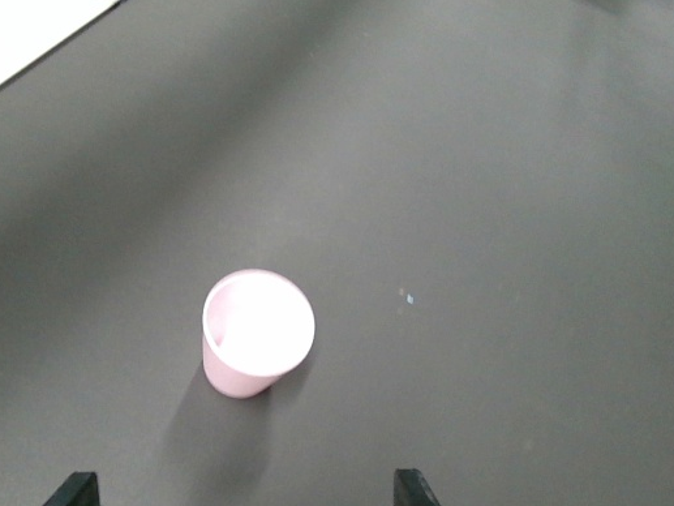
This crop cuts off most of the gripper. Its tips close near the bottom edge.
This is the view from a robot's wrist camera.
> If the gripper moves 11 centimeters in the direction it points, is it still short of the pink cup, or not? (Y/N)
Y
> For pointing straight at the pink cup, is the needed shift up or down in the camera frame?
up
